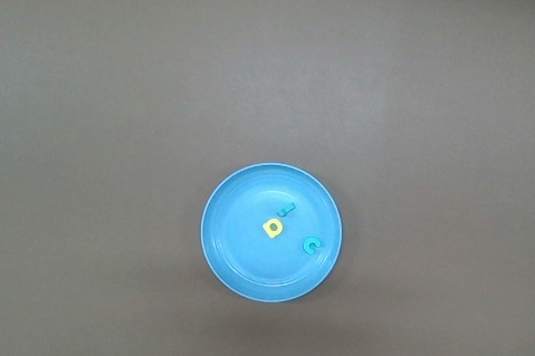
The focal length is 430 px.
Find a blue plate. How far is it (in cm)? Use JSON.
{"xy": [271, 229], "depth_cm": 62.3}
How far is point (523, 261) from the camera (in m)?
0.645
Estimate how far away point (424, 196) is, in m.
0.633
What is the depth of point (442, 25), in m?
0.610
